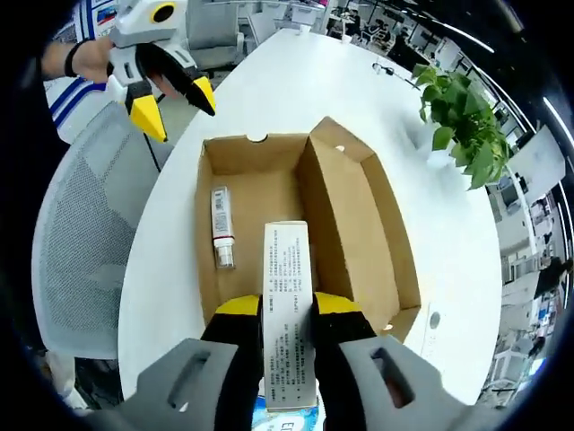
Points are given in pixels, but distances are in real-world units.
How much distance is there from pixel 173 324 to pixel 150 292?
0.061 metres

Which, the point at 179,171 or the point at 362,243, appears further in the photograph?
the point at 179,171

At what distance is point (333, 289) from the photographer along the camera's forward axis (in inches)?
8.59

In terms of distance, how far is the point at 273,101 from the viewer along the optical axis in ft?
1.367

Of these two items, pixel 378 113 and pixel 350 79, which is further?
pixel 350 79

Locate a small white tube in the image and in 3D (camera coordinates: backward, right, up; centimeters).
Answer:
[221, 226], at (-24.2, -8.9, -1.9)

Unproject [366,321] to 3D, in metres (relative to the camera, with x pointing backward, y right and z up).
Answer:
(-0.072, 0.037, -0.051)

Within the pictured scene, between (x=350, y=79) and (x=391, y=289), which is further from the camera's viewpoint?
(x=350, y=79)

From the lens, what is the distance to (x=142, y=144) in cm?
24.7

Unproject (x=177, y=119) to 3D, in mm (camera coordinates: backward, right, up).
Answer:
(-1319, -978, 818)

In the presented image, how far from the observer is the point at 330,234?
0.222 metres

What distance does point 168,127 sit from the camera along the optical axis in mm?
1274

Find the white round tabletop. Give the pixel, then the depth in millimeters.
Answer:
(295, 72), 513 millimeters

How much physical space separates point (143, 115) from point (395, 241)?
37.0 centimetres

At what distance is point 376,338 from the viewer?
0.192ft

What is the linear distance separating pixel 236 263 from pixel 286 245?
0.166 meters

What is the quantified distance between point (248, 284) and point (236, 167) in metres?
0.179

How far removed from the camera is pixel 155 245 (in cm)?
24.2

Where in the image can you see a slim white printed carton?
(287, 296)

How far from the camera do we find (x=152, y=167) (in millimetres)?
281
